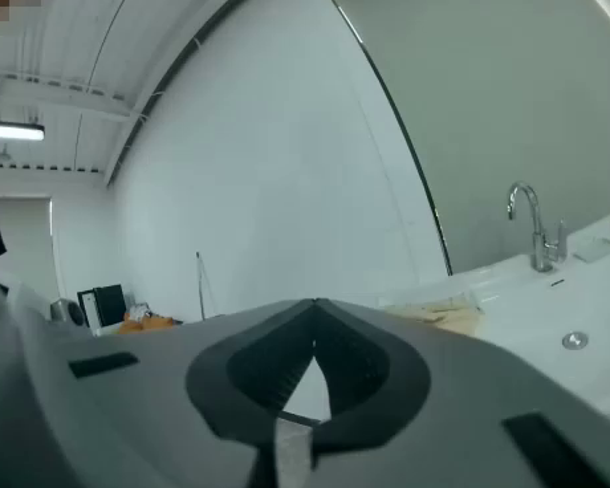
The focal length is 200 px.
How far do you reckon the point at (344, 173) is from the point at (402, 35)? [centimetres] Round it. 75 centimetres
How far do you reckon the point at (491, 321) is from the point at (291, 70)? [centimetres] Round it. 113 centimetres
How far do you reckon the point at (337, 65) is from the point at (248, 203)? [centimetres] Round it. 71 centimetres
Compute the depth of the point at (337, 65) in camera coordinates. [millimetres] 575 millimetres
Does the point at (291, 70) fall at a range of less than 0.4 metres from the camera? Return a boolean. false
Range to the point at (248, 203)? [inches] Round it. 36 inches
